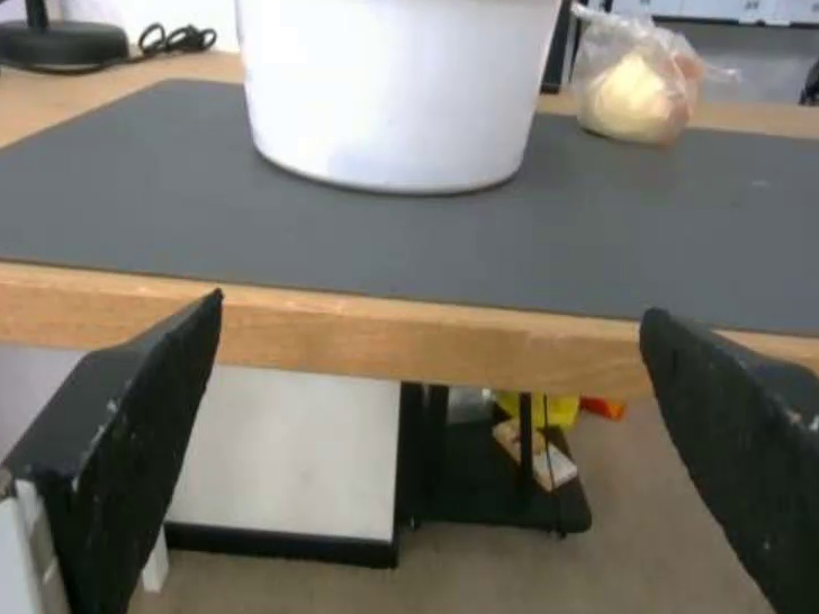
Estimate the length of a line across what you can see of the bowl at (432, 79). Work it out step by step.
Actual span: about 18.3 cm
Opposite edges: (244, 74), (540, 83)
Span in the image = sqrt((540 - 244)^2 + (83 - 74)^2) = 296 px
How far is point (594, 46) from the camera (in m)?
0.512
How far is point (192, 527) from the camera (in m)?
1.150
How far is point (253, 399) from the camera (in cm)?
106.5
